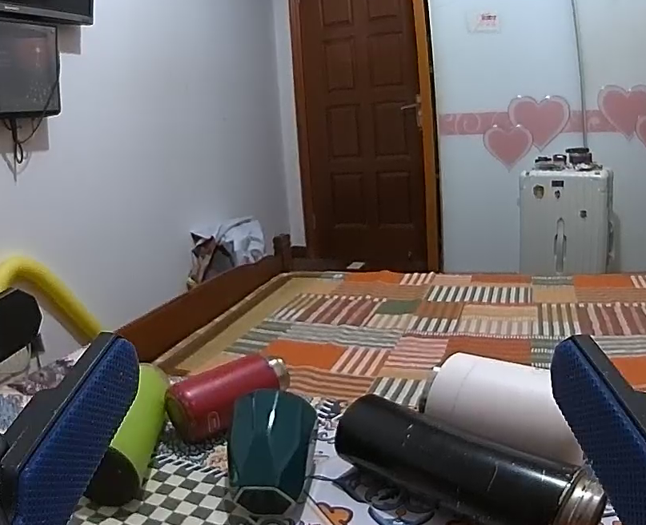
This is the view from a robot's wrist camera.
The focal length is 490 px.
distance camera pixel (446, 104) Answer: It's 2.16 metres away.
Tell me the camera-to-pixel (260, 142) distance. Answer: Around 2.81 metres.
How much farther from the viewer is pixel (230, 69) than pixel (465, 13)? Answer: Looks like 0.45 metres.
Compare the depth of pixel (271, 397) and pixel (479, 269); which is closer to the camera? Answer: Pixel (271, 397) is nearer the lens.
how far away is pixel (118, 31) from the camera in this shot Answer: Approximately 1.64 metres.
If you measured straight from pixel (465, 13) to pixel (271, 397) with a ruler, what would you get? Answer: It comes to 2.15 metres.
